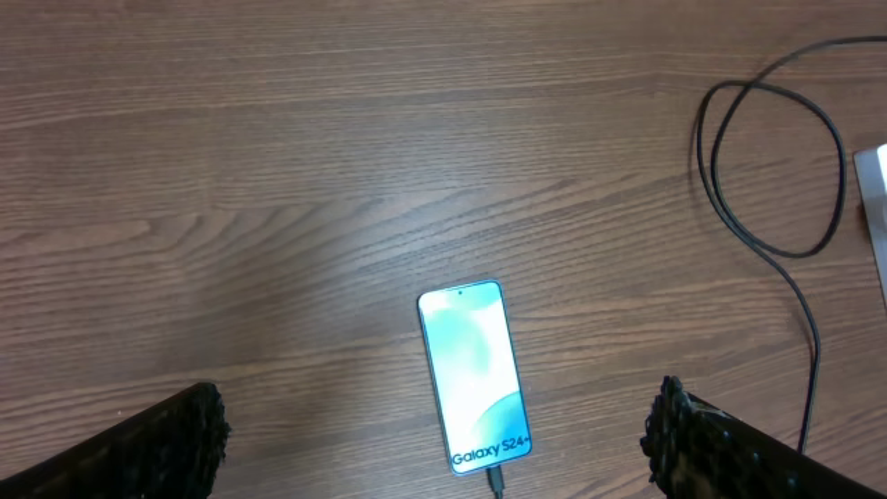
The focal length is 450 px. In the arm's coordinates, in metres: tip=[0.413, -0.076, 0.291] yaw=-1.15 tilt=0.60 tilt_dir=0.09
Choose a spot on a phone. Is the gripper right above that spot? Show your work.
Phone: at (476, 379)
Going straight down, the gripper lands at: (366, 325)
Gap right in the image ~ 0.095 m
Gap up in the image ~ -0.046 m
Image right, in the arm's axes = (cos(yaw), sin(yaw)) = (cos(-1.15), sin(-1.15)) = (0.408, -0.913)
Image up, in the arm's axes = (-sin(yaw), cos(yaw)) = (0.913, 0.408)
Move = gap right * image right + gap up * image up = 0.095 * (0.408, -0.913) + (-0.046) * (0.913, 0.408) = (-0.003, -0.106) m
Goal = tip + move = (0.413, -0.076) + (-0.003, -0.106) = (0.410, -0.182) m
Distance to move = sqrt((-0.003)**2 + (-0.106)**2) = 0.106 m
Lined up (within 0.02 m)? 0.106 >= 0.02, so no
